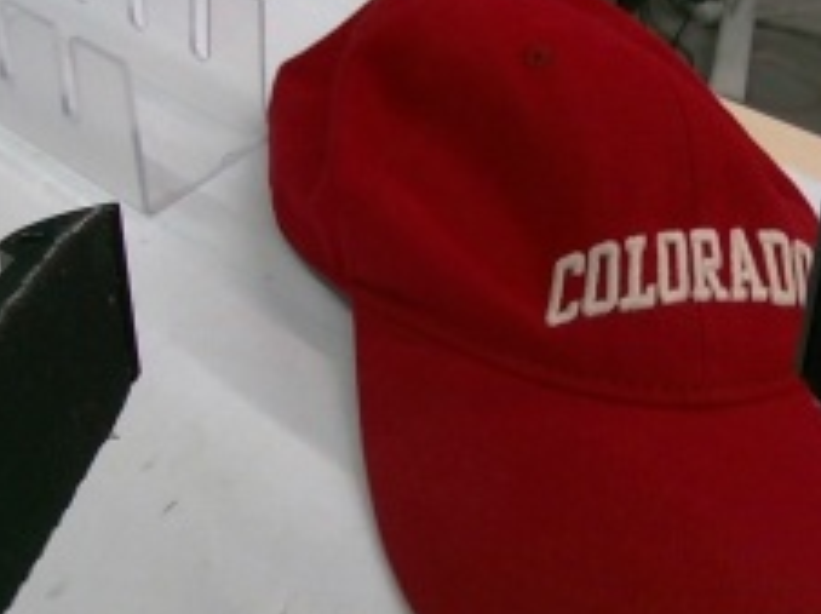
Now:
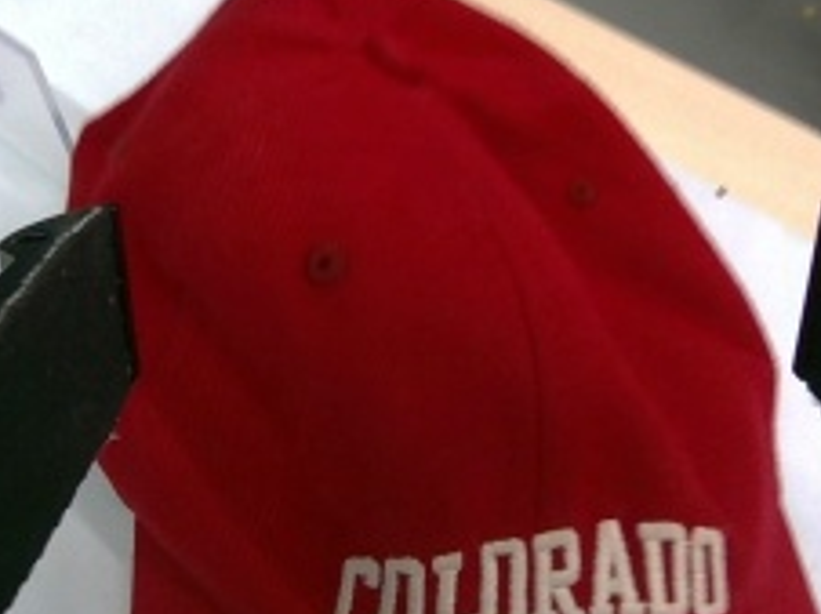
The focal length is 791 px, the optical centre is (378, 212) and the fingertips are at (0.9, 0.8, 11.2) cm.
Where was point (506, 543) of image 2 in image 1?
[673, 233]
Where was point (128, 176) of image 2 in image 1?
[380, 30]
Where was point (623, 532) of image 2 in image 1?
[746, 237]
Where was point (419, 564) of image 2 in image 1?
[615, 245]
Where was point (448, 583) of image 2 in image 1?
[636, 258]
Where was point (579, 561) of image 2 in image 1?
[720, 253]
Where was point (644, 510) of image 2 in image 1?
[761, 222]
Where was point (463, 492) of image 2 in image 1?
[643, 194]
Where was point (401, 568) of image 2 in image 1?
[601, 251]
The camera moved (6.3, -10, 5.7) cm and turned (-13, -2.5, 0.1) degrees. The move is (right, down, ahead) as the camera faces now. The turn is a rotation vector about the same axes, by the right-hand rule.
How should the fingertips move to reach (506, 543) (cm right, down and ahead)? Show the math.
In image 1: (673, 233)
Lens distortion: small
With the camera's turn undone = (673, 233) rotated by (13, 2.5, -0.1) degrees = (719, 50)
Shift in y = 50 − 543 = -493 px
Pixels from centre = 50 − 212 = -162 px
Depth = (focal length × move down − pixels from centre × move ahead) ÷ shift = (791 × (-10) − (-162) × 5.7) ÷ (-493) = (-7910 − (-923.4)) ÷ (-493) = -6986.6 ÷ (-493) = 14.2 cm
Right of the camera = (x − centre x) × depth ÷ focal length = (506 − 378) × 14.2 ÷ 791 = 2.3 cm
Down from the camera = (y − centre y) × depth ÷ focal length = (543 − 212) × 14.2 ÷ 791 = 5.9 cm
From the fingertips = (right, down, depth) − fingertips = (2.3, 5.9, 14.2) − (0.9, 0.8, 11.2) = (1.4, 5.1, 3.0) cm
Would closing now pinch that exact spot? no
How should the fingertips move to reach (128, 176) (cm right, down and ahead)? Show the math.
In image 1: (380, 30)
Lens distortion: small
With the camera's turn undone = (380, 30) rotated by (13, 2.5, -0.1) degrees = (416, -173)
Shift in y = -173 − 176 = -349 px
Pixels from centre = -173 − 212 = -385 px
Depth = (focal length × move down − pixels from centre × move ahead) ÷ shift = (791 × (-10) − (-385) × 5.7) ÷ (-349) = (-7910 − (-2194.5)) ÷ (-349) = -5715.5 ÷ (-349) = 16.4 cm
Right of the camera = (x − centre x) × depth ÷ focal length = (128 − 378) × 16.4 ÷ 791 = -5.2 cm
Down from the camera = (y − centre y) × depth ÷ focal length = (176 − 212) × 16.4 ÷ 791 = -0.7 cm
From the fingertips = (right, down, depth) − fingertips = (-5.2, -0.7, 16.4) − (0.9, 0.8, 11.2) = (-6.1, -1.5, 5.2) cm
Would closing now pinch that exact spot? no
